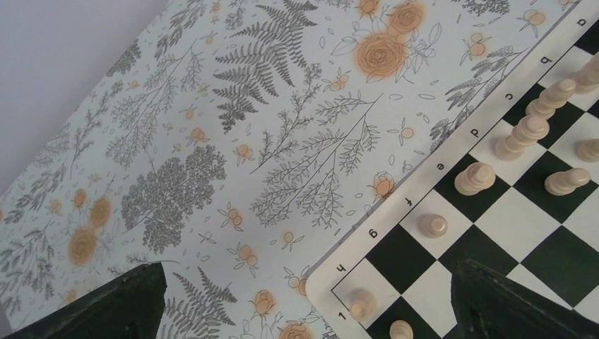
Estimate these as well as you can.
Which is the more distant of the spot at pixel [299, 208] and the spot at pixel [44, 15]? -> spot at pixel [44, 15]
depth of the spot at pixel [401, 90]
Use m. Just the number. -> 0.259
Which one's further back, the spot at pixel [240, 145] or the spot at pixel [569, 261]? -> spot at pixel [240, 145]
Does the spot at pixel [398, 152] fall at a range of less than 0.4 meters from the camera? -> Yes.
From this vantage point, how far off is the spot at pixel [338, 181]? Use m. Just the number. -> 0.259
